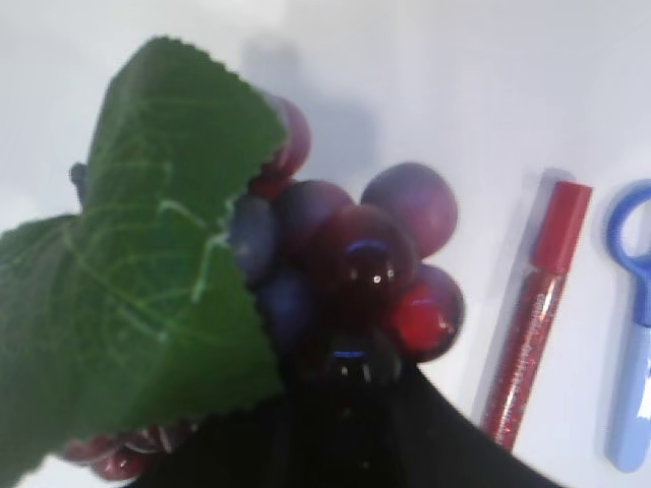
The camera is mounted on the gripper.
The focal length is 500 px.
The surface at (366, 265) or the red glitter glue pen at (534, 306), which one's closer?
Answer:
surface at (366, 265)
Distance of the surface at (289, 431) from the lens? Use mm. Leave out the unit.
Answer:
77
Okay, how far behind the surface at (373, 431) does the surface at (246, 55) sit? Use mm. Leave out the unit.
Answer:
91
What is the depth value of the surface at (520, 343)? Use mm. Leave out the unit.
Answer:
194
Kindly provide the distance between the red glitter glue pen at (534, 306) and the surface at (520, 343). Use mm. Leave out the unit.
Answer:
16
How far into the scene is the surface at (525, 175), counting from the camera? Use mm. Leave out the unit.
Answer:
188
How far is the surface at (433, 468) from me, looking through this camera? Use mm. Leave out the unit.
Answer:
65
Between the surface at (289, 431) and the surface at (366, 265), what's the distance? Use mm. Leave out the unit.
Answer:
28
